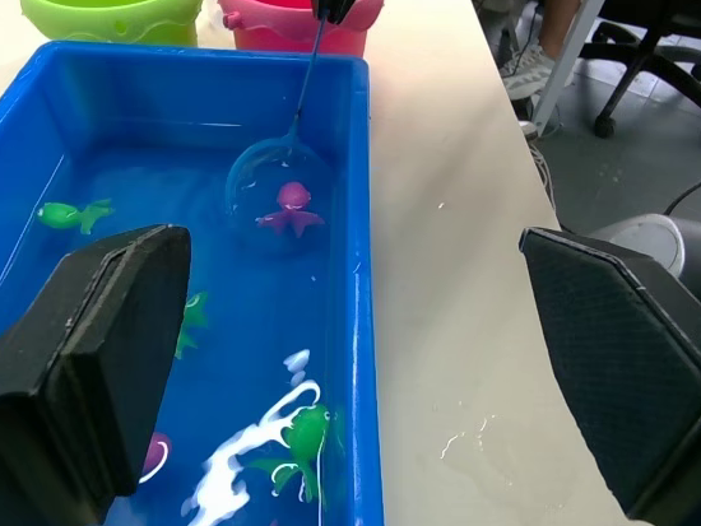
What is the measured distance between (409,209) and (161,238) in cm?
25.6

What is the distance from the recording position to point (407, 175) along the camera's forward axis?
34.8 cm

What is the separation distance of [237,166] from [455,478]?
20.2 cm

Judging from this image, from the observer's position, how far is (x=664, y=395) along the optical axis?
0.208ft

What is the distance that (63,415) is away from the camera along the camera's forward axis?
5.4 cm

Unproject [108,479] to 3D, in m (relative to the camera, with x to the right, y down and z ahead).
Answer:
(-0.032, 0.029, 0.064)

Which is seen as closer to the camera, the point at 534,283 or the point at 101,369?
the point at 101,369

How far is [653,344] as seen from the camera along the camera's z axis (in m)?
0.065

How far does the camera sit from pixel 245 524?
0.620 feet

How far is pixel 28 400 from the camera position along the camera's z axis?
0.167ft

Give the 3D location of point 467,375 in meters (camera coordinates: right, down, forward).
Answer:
(0.057, 0.055, 0.249)

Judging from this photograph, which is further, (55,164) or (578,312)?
(55,164)

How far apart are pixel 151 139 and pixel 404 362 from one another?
211mm

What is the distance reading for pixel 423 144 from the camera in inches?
14.72

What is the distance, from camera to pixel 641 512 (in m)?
0.069

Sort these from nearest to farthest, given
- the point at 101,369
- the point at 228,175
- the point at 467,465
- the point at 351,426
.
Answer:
1. the point at 101,369
2. the point at 351,426
3. the point at 467,465
4. the point at 228,175

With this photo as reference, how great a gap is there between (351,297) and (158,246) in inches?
4.75
